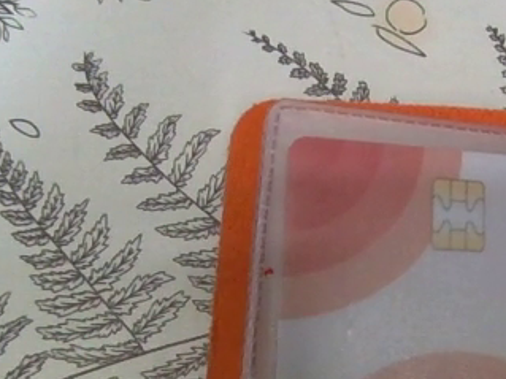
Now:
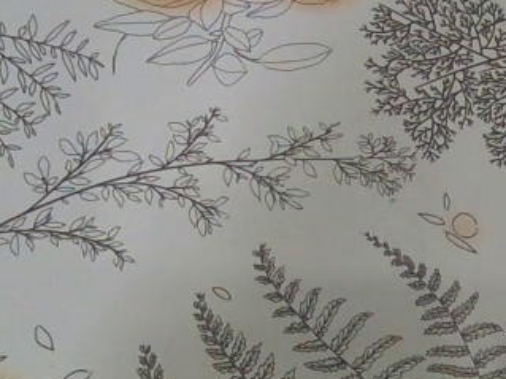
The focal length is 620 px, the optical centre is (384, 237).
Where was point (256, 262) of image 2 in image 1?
[78, 80]
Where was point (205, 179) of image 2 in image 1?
out of view
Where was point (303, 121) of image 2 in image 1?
out of view
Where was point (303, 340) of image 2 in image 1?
[154, 193]
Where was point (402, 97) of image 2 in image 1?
out of view
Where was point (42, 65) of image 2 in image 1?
out of view
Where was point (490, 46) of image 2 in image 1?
out of view
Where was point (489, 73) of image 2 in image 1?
out of view
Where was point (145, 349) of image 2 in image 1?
out of view
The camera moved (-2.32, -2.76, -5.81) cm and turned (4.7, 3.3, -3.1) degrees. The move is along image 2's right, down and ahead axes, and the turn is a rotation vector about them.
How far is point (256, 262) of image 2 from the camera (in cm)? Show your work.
In image 1: (78, 80)
Lens distortion: small
With the camera's turn undone = (78, 80) rotated by (-4.7, -3.3, 3.1) degrees = (46, 112)
Parallax in x = 46 - 256 = -210 px
Pixels from centre = 46 - 384 = -338 px
Depth = (focal length * move right - pixels from centre * move ahead) / parallax = (620 * (-2.32) - (-338) * (-5.81)) / (-210) = (-1438.4 - 1963.78) / (-210) = -3402.18 / (-210) = 16.2 cm
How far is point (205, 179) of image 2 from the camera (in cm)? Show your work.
In image 1: out of view, so can't triangulate
Depth by eye ~ 16.4 cm
